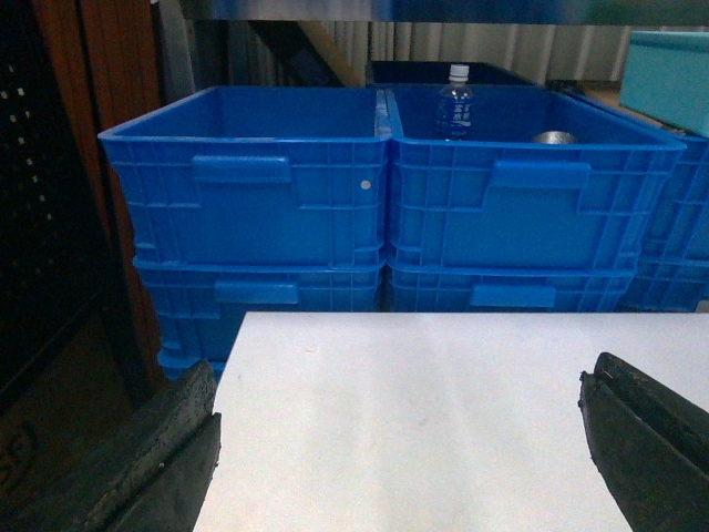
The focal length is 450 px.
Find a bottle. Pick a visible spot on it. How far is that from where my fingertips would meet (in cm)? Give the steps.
Where the fingertips would meet: at (403, 377), depth ≈ 10.0 cm
Bottle: at (455, 102), depth ≈ 75.3 cm
Forward = object depth − fingertip depth = 75.3 − 10.0 = 65.3 cm
Right of the fingertips ≈ 14.4 cm
Down from the fingertips ≈ -31.5 cm
Distance = √(forward² + right² + down²) = √(65.3² + 14.4² + (-31.5)²) = 73.9 cm
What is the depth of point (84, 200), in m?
0.85
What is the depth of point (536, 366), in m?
0.48
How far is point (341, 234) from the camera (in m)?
0.52
